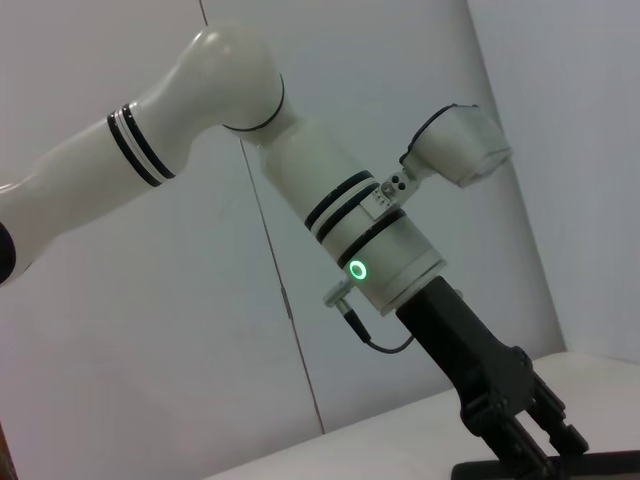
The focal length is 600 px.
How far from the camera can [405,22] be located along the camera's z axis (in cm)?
85.4

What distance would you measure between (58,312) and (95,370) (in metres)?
0.09

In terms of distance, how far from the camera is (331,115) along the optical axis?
0.84m

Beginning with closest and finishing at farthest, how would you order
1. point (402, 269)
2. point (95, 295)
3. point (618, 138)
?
point (402, 269), point (618, 138), point (95, 295)

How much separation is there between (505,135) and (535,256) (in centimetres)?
18.2

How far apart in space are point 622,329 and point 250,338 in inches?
18.60

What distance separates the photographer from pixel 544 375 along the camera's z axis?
803mm

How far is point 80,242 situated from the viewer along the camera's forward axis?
0.78 meters

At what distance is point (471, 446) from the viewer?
654 mm

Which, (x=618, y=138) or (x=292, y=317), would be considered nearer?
(x=618, y=138)

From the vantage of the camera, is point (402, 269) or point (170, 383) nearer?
point (402, 269)

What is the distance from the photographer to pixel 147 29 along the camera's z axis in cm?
79.8

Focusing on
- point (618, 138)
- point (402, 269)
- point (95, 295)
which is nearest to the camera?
point (402, 269)

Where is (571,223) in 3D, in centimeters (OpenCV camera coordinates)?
(31.5, -2.4, 78.6)

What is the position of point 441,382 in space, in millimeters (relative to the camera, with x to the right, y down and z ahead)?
(164, 201, 869)

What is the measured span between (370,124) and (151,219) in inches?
12.77

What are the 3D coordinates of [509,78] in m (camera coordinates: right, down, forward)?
(0.245, -0.219, 0.819)

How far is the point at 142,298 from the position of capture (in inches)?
31.33

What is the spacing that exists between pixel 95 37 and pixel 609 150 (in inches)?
25.31

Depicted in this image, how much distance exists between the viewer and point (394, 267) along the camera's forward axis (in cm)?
42.6

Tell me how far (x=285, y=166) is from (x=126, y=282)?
1.420 ft

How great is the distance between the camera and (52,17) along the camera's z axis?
2.554 ft

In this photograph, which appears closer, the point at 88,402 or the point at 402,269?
the point at 402,269
